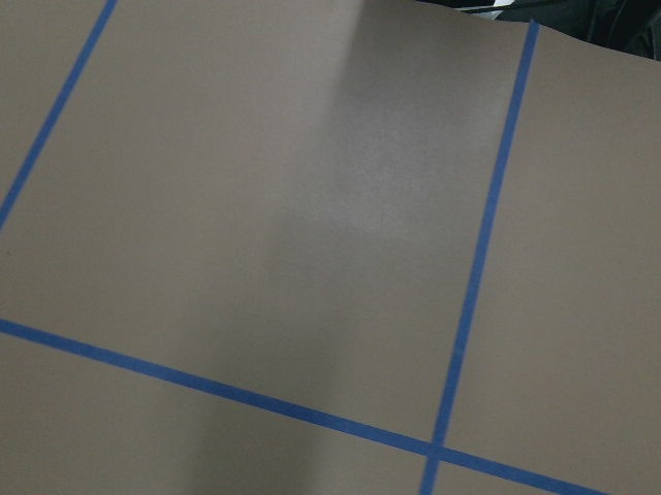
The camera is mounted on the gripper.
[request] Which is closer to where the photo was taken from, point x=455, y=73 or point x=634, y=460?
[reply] Point x=634, y=460
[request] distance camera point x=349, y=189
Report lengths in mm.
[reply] 415 mm
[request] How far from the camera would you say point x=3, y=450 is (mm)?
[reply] 353 mm
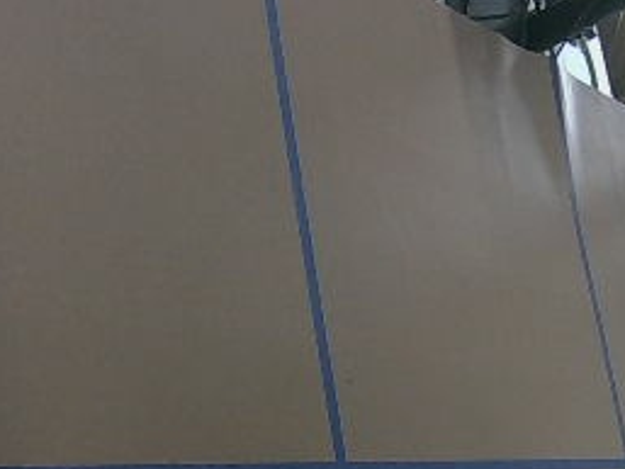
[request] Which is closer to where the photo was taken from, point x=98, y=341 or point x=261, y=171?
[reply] Point x=98, y=341
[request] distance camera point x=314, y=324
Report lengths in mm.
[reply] 702 mm
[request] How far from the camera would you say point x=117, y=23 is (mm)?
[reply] 662 mm
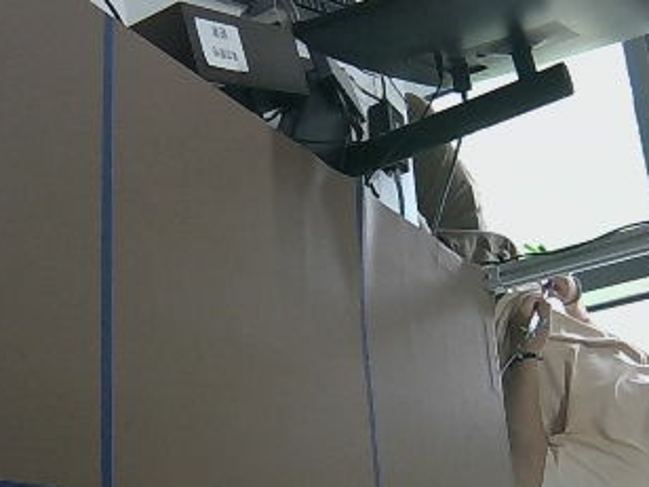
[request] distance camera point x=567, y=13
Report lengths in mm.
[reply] 1141 mm
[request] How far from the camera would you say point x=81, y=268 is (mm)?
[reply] 706 mm
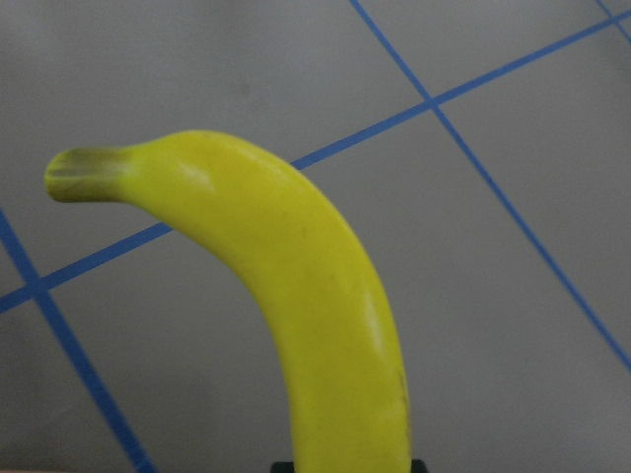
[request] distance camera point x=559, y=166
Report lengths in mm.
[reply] 507 mm
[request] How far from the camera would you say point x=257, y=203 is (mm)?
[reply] 129 mm
